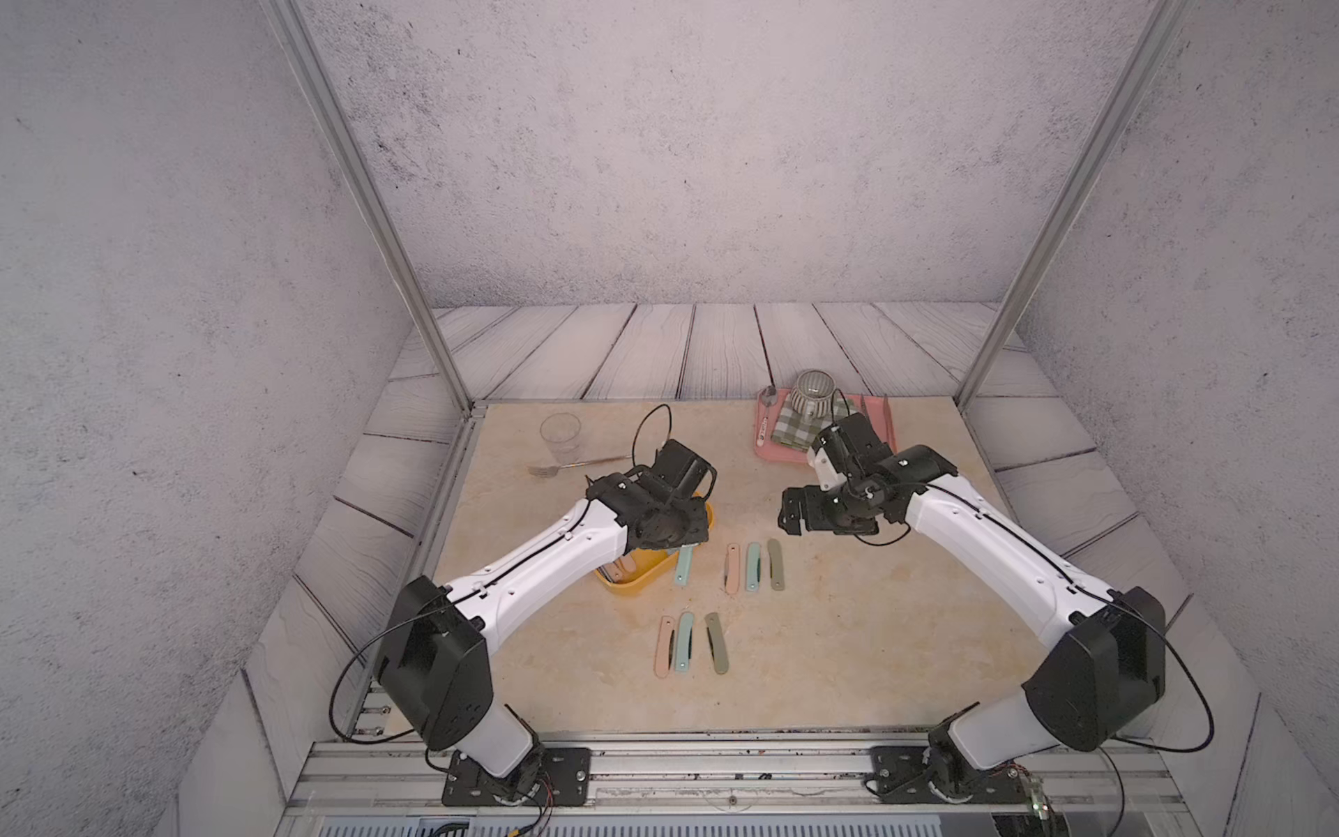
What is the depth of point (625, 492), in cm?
58.8
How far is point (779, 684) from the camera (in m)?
0.834
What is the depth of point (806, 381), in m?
1.205
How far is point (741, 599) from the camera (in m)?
0.925
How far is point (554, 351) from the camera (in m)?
1.165
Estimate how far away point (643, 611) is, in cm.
91.5
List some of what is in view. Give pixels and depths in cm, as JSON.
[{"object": "teal folding fruit knife", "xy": [685, 621], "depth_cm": 89.0}, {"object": "pink folding fruit knife", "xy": [731, 573], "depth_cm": 95.1}, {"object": "clear plastic cup", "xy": [562, 430], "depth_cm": 112.5}, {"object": "striped ceramic cup", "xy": [814, 391], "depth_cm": 122.1}, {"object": "pink handled spoon", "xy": [768, 394], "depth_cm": 123.1}, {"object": "wooden handled spoon", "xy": [547, 471], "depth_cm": 109.9}]
